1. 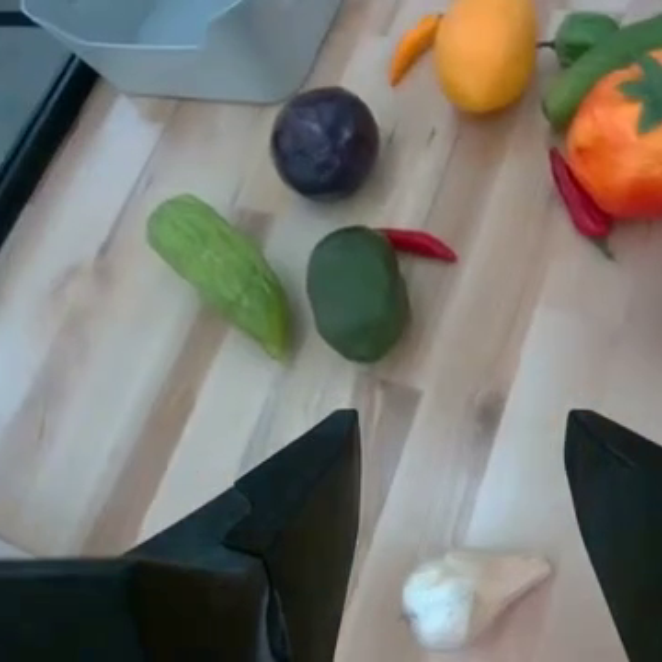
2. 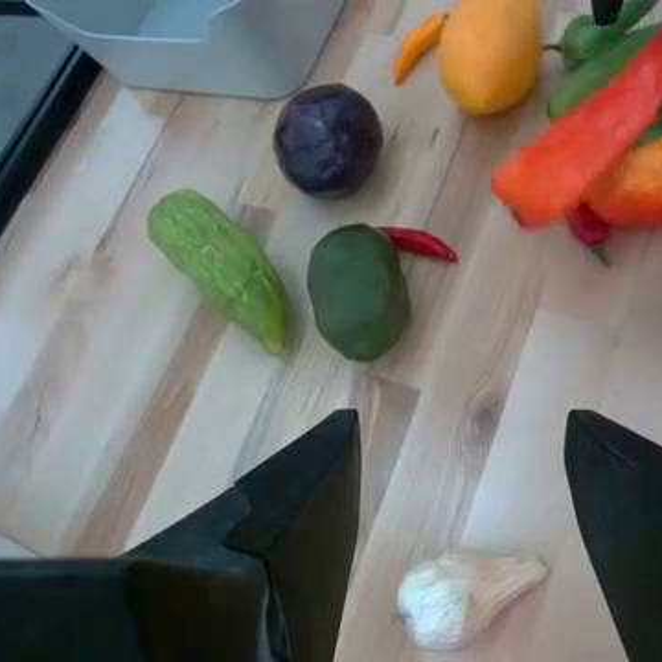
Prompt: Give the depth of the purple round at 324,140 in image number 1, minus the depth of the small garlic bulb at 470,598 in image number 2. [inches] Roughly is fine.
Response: 4

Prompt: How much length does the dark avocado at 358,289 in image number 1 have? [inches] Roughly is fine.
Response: 3

